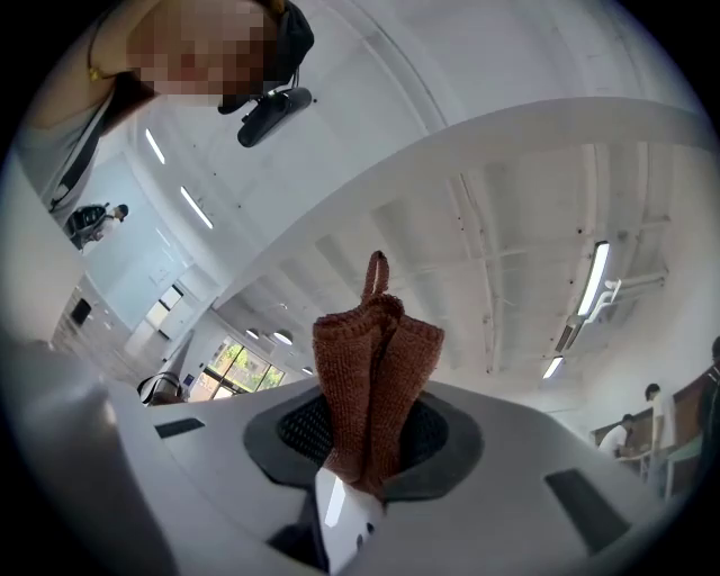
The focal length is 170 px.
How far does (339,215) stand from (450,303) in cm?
294.1

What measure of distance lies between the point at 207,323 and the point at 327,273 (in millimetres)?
6338

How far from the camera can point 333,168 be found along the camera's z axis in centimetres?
230.0

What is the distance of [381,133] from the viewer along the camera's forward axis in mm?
1707

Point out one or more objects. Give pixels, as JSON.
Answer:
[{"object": "brown knitted cloth", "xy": [377, 372]}]

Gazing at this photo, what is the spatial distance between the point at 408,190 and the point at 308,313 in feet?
17.996

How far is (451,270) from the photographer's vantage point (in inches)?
105.24

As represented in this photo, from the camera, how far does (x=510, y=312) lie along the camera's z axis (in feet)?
8.824

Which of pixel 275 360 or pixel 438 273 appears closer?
pixel 438 273

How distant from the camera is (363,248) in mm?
3140

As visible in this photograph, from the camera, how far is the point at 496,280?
2.393 metres

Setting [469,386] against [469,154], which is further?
[469,386]

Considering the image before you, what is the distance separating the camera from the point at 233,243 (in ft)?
14.515

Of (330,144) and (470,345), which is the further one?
(470,345)

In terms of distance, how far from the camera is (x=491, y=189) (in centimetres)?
158.7

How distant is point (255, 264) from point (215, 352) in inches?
276.88

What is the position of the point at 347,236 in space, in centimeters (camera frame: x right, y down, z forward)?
(-31.8, -102.2, 309.8)

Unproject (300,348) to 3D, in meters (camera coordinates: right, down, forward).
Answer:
(-3.121, 2.824, 7.910)
